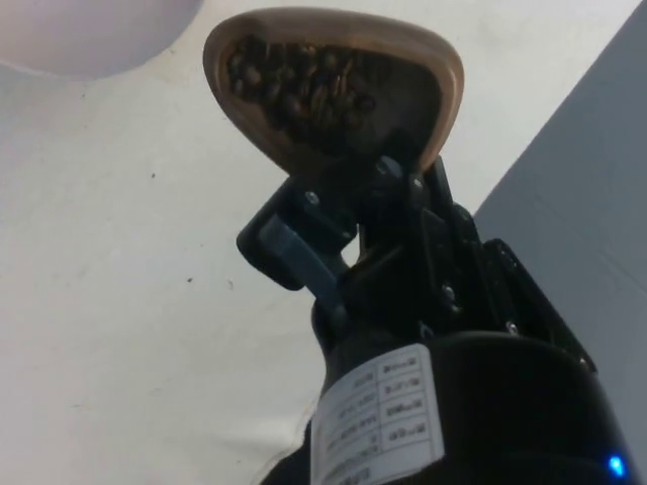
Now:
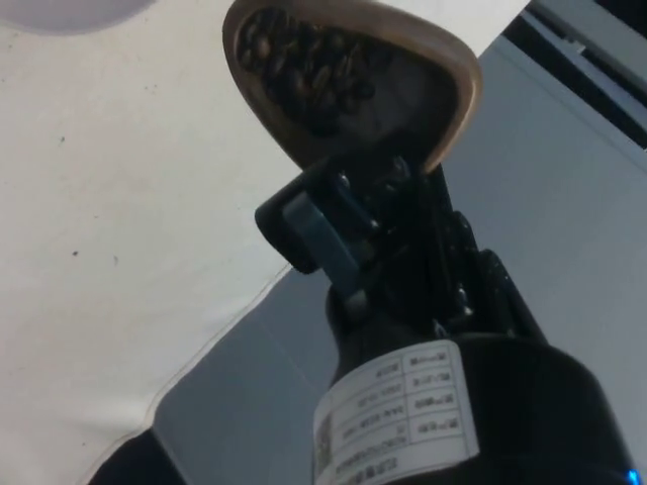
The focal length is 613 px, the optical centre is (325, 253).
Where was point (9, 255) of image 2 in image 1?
[125, 284]
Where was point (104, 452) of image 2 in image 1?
[261, 470]
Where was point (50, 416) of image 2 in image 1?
[198, 434]
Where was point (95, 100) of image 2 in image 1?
[174, 135]
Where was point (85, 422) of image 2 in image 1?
[235, 441]
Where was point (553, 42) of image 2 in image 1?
out of view
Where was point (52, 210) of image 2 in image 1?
[156, 241]
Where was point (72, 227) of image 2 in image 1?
[179, 256]
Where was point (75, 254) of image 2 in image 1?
[188, 280]
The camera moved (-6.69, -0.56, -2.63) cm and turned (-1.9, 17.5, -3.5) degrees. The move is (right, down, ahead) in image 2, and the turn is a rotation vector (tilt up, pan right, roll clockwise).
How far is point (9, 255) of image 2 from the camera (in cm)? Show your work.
In image 1: (125, 284)
Lens distortion: small
With the camera's turn undone = (125, 284) rotated by (1.9, -17.5, 3.5) degrees = (-114, 246)
Parallax in x = -114 − 9 = -123 px
Pixels from centre = -114 − 325 = -439 px
Depth = (focal length × move right − pixels from centre × move ahead) / parallax = (613 × (-6.69) − (-439) × (-2.63)) / (-123) = (-4100.97 − 1154.57) / (-123) = -5255.54 / (-123) = 42.7 cm
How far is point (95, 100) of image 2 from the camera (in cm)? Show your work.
In image 1: (174, 135)
Lens distortion: small
With the camera's turn undone = (174, 135) rotated by (1.9, -17.5, 3.5) degrees = (-41, 80)
Parallax in x = -41 − 95 = -136 px
Pixels from centre = -41 − 325 = -366 px
Depth = (focal length × move right − pixels from centre × move ahead) / parallax = (613 × (-6.69) − (-366) × (-2.63)) / (-136) = (-4100.97 − 962.58) / (-136) = -5063.55 / (-136) = 37.2 cm
